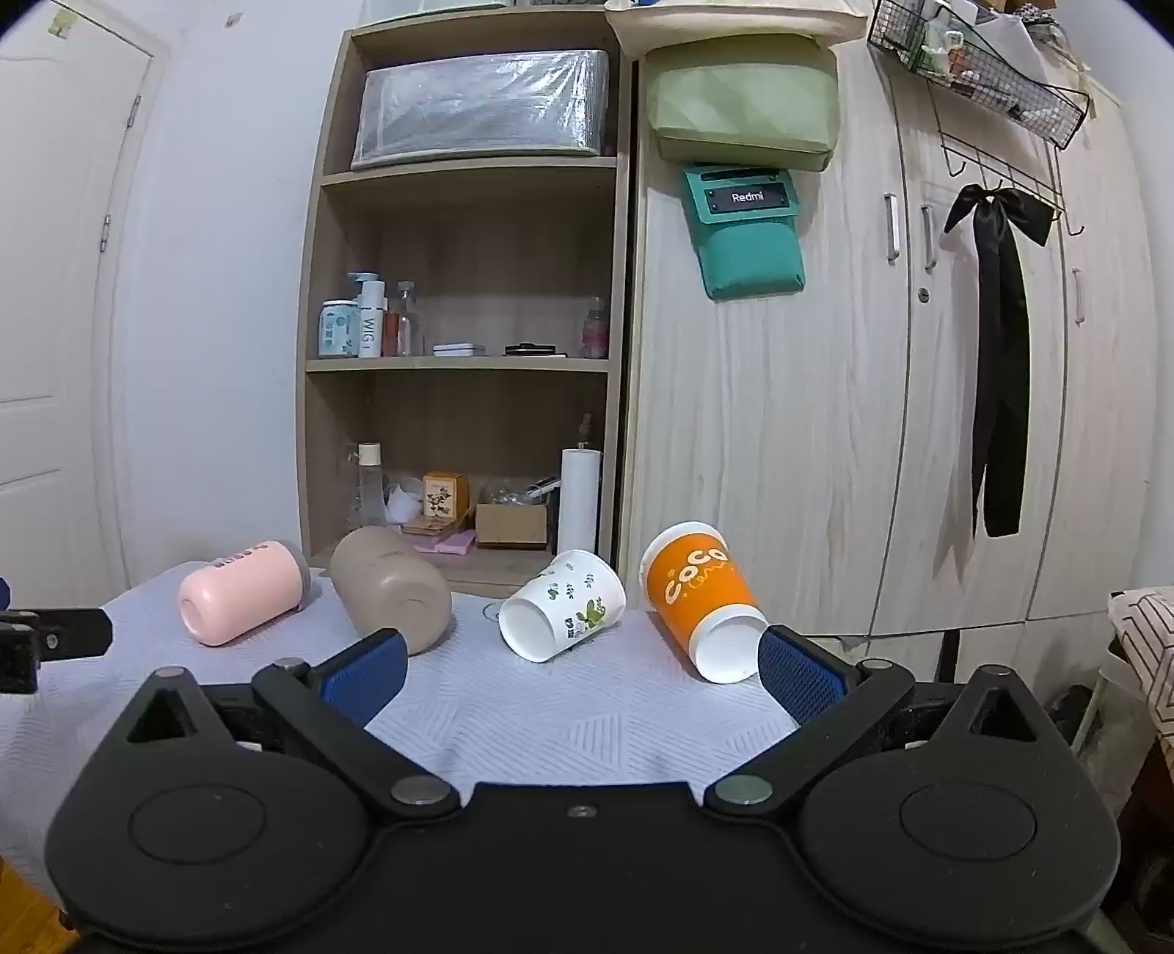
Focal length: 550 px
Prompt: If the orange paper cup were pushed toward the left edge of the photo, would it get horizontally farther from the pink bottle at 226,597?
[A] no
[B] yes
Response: [A] no

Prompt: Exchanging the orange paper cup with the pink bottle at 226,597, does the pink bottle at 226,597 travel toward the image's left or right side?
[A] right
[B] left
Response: [A] right

